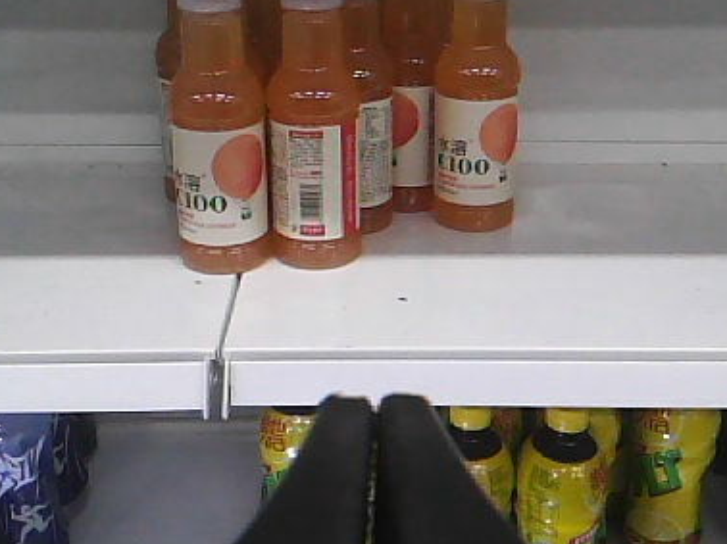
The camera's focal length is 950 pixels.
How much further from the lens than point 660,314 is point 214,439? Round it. around 38 centimeters
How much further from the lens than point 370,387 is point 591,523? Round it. around 13 centimeters
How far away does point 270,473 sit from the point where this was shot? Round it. around 77 centimeters
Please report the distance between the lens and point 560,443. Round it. around 69 centimeters
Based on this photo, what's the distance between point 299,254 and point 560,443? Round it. around 23 centimeters
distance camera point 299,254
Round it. around 67 centimeters
